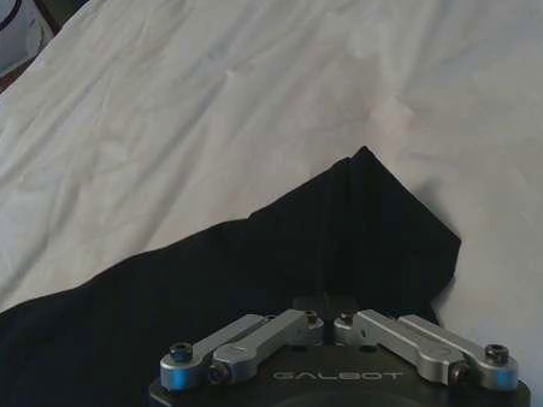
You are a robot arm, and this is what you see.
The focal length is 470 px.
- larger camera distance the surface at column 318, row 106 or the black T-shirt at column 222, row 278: the surface at column 318, row 106
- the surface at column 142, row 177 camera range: 46 cm
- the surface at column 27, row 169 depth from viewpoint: 67 cm
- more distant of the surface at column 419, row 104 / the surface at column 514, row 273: the surface at column 419, row 104
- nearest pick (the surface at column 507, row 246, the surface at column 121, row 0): the surface at column 507, row 246
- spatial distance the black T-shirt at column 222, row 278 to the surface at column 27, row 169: 50 cm
